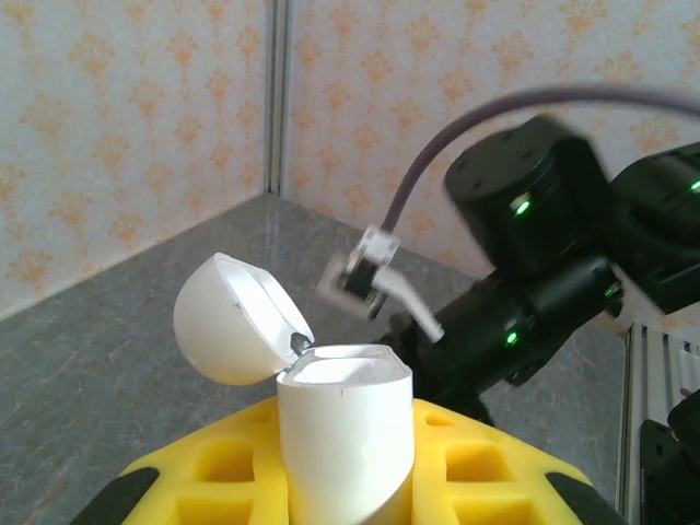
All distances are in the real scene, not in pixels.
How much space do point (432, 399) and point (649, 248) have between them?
0.137 meters

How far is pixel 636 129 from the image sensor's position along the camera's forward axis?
0.579 meters

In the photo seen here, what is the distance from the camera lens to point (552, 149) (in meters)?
0.199

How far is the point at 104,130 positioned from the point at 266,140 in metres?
0.345

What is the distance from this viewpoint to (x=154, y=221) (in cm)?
72.1

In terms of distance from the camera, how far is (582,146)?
198 mm

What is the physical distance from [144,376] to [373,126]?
1.804 feet

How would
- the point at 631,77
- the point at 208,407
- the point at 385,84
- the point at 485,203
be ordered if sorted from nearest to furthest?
the point at 485,203 → the point at 208,407 → the point at 631,77 → the point at 385,84

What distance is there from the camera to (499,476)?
66 mm

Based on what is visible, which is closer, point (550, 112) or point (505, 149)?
point (505, 149)

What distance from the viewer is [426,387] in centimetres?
24.8

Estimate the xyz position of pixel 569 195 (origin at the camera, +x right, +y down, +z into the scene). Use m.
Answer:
(0.111, -0.034, 0.212)

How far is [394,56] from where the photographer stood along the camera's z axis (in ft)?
2.302

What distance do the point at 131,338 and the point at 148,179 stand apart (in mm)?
271

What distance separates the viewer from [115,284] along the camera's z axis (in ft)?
2.008

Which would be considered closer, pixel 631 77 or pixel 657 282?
pixel 657 282

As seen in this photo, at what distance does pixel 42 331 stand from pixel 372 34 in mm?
647

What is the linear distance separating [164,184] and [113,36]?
22.7 cm

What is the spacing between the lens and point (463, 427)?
0.074m

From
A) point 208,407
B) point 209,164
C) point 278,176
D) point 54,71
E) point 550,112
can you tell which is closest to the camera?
point 208,407

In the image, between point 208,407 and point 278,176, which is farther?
point 278,176

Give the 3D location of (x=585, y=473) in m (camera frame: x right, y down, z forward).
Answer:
(0.258, 0.224, 0.456)

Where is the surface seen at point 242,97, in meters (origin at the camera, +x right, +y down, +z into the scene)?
(-0.187, -0.303, 0.783)
